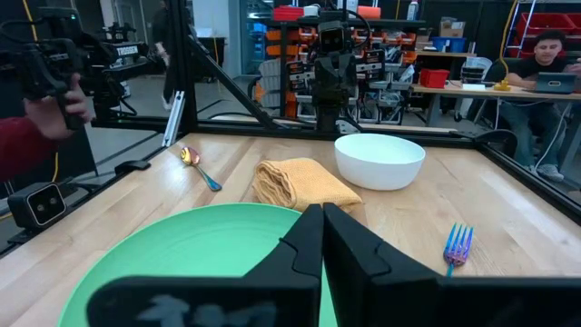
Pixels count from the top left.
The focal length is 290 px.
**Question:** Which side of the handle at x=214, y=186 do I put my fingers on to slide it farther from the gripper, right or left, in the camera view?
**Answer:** Right.

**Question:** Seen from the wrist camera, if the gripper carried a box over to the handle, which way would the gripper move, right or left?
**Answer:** Left.

